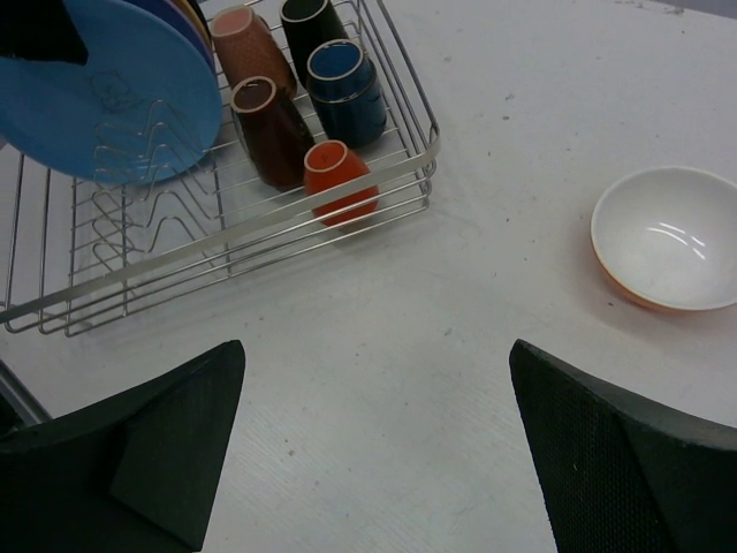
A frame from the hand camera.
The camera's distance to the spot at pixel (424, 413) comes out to 14in.
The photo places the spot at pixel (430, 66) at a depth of 20in.
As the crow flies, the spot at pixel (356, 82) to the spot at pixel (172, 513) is 14in.
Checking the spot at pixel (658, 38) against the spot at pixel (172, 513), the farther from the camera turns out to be the spot at pixel (658, 38).
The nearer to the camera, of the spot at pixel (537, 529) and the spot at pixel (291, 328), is the spot at pixel (537, 529).
